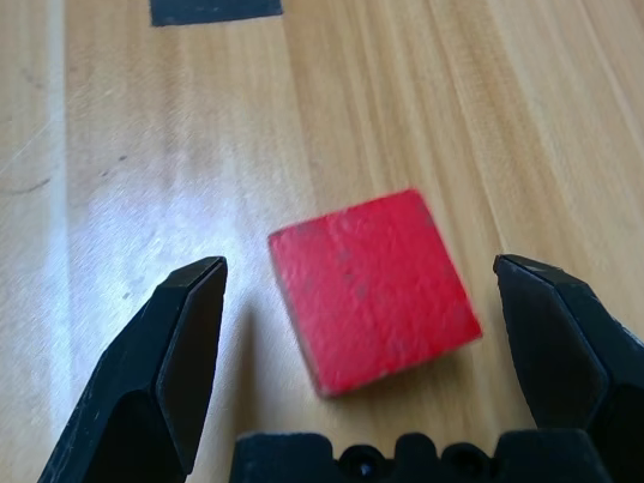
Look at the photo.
<question>How far from the camera would you say the spot at (559,360) is? A rough figure will do.</question>
<answer>92 mm from the camera.</answer>
<question>What's the distance from my viewpoint to the spot at (566,101)? A rough figure will do.</question>
<answer>Close to 178 mm.</answer>
<question>depth check: the spot at (416,318) vs the spot at (602,261), which is farther</question>
<answer>The spot at (602,261) is further away.</answer>
<question>Tell me the distance from the viewpoint to the spot at (259,472). A rough figure will do.</question>
<answer>The camera is 59 mm from the spot at (259,472).</answer>
<question>the depth at the spot at (197,143)? A rough figure will do.</question>
<answer>It's 159 mm away.</answer>
